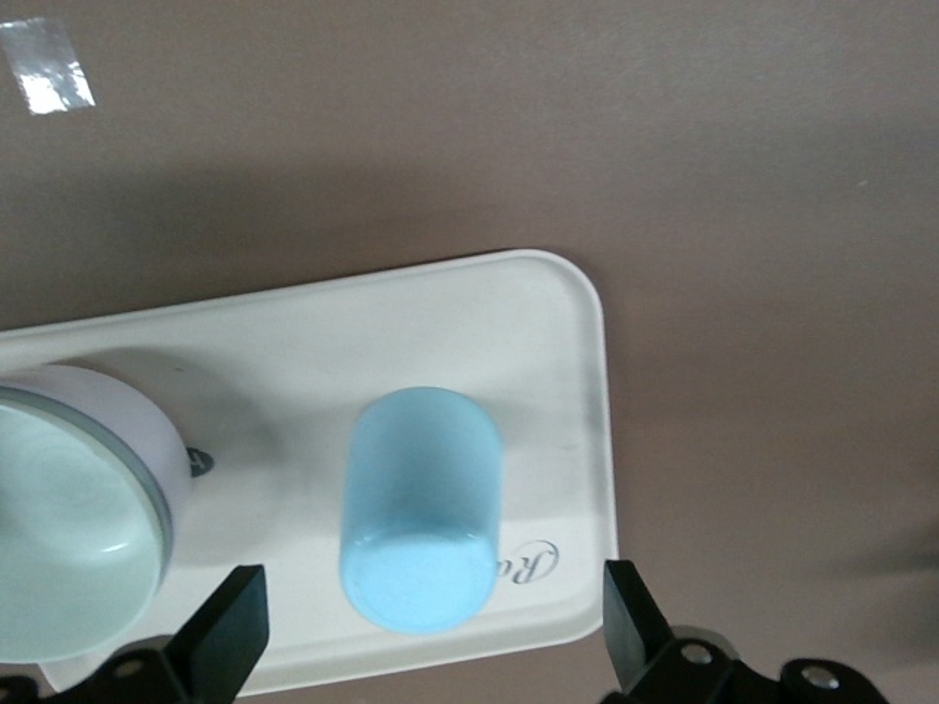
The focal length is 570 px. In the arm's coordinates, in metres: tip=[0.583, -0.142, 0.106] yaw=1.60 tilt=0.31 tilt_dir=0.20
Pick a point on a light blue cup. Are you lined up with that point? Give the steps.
Light blue cup: pixel (421, 505)
Spot straight below the gripper: (438, 501)
Offset right in the picture ≈ -0.006 m
Offset up in the picture ≈ 0.000 m
Picture right, in the arm's axes = (cos(yaw), sin(yaw)) = (cos(1.60), sin(1.60)) = (-0.029, 1.000)
Picture up, in the arm's axes = (-sin(yaw), cos(yaw)) = (-1.000, -0.029)
Move = offset right × picture right + offset up × picture up = -0.006 × (-0.029, 1.000) + 0.000 × (-1.000, -0.029) = (0.000, -0.006) m
Goal = tip + move = (0.583, -0.142) + (0.000, -0.006) = (0.583, -0.148) m
Distance to move = √(0.000² + (-0.006)²) = 0.006 m
Lined up (within 0.02 m)? 0.006 < 0.02, so yes
